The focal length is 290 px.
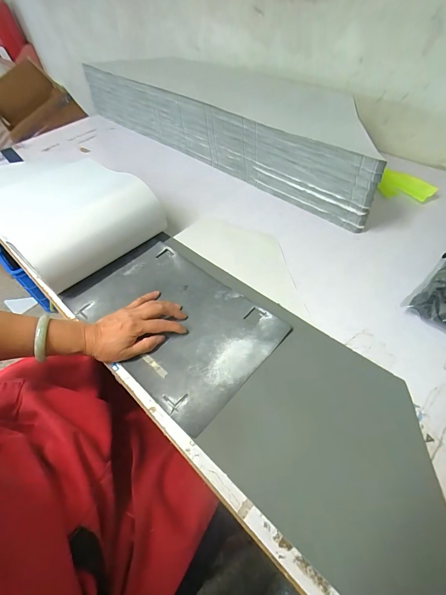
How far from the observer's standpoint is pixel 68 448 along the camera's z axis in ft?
1.196

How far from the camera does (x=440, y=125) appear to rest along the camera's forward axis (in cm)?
69.3

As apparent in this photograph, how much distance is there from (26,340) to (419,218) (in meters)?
0.750

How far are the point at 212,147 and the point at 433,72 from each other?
518mm

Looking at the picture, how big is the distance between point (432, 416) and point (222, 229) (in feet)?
1.649

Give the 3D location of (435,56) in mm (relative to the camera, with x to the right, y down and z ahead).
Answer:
(453, -513, 615)

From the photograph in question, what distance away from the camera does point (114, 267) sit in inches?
23.15

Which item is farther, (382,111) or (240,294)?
(382,111)

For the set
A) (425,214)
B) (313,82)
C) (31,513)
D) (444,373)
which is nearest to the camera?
(31,513)

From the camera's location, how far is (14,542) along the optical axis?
0.858 ft

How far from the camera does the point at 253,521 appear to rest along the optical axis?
1.051 ft

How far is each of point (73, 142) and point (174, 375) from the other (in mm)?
965

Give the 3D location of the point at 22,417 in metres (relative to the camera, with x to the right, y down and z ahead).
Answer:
(-0.290, 0.174, 0.416)

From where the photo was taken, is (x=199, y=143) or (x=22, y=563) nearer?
(x=22, y=563)

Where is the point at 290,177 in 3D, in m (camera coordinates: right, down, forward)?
(0.152, -0.272, 0.651)

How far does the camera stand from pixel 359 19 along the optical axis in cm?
62.5

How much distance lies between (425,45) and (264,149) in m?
0.391

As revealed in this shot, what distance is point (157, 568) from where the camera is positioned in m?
0.323

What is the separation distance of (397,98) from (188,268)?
68.3 cm

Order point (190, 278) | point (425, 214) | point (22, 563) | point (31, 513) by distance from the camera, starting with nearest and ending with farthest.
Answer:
1. point (22, 563)
2. point (31, 513)
3. point (190, 278)
4. point (425, 214)

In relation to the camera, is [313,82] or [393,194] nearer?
[393,194]

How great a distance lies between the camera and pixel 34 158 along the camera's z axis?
3.025 ft

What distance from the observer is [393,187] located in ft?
2.248
